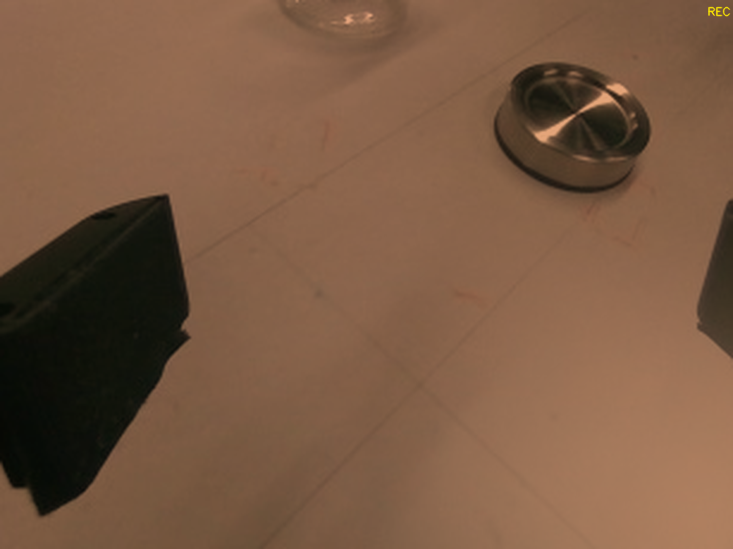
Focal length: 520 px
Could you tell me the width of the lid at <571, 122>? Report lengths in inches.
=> ~2.7 inches.
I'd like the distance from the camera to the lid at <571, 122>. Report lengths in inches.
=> ~9.6 inches.
